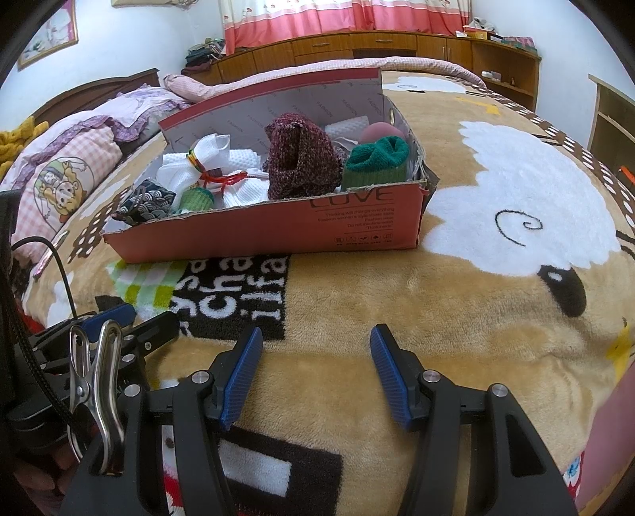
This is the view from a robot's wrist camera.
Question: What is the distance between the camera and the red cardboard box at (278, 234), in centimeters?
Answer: ~14.8 centimeters.

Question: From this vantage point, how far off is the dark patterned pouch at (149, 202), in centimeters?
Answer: ~14.1 centimeters.

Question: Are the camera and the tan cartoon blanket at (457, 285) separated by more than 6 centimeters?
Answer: Yes.

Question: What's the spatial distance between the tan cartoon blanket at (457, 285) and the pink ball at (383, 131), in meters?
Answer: ~0.118 meters.

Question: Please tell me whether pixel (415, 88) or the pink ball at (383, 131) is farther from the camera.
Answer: Pixel (415, 88).

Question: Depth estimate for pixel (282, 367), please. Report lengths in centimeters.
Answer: ~11.5 centimeters.

